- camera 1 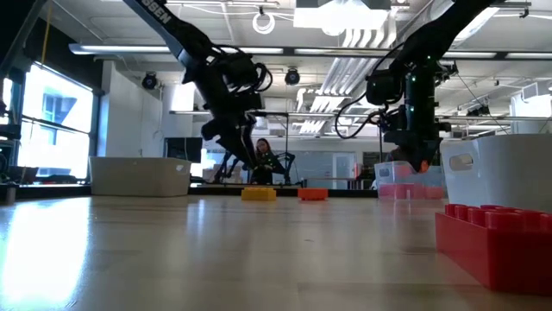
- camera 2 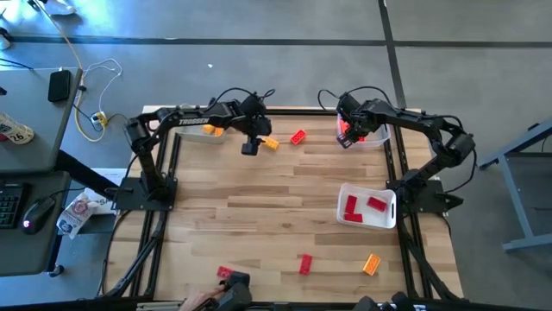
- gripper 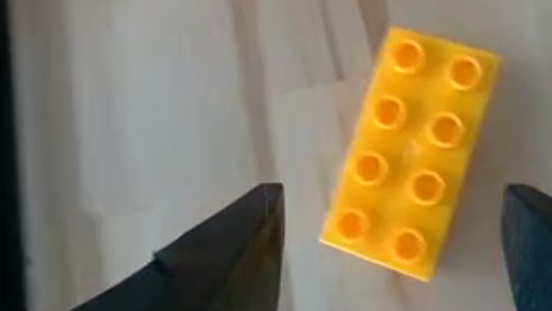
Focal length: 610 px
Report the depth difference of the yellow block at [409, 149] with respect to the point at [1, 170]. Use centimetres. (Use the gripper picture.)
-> -7 cm.
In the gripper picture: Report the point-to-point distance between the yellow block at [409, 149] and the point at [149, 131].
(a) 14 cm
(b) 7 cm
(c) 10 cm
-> c
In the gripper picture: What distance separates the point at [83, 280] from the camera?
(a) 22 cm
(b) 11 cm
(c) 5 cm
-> a
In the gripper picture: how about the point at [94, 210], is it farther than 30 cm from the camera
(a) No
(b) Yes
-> a
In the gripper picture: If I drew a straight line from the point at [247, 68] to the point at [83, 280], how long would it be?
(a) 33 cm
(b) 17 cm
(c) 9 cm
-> c
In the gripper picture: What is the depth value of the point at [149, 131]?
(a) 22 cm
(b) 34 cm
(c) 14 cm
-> a
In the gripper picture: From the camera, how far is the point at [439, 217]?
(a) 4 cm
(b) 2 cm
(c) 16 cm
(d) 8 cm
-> c
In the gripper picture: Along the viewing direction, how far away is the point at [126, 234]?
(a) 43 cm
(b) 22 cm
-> b
